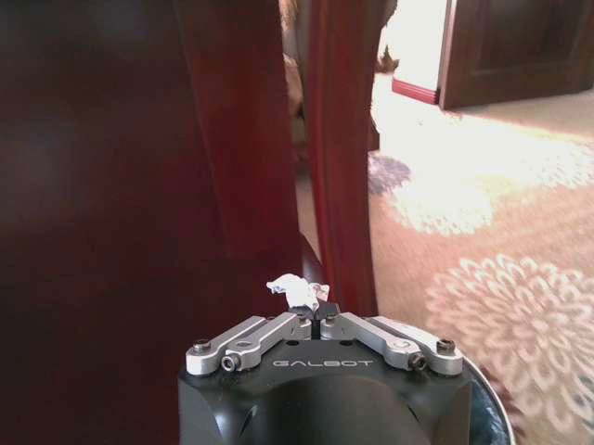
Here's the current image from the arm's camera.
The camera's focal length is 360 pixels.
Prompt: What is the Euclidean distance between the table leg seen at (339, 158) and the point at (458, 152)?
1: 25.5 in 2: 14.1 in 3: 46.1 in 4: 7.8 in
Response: 3

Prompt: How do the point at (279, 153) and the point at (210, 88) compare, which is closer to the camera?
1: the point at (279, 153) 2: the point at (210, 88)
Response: 2

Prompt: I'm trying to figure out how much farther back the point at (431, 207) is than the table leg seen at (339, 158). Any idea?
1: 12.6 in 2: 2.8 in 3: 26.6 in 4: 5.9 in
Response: 3

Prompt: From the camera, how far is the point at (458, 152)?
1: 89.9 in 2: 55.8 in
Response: 2

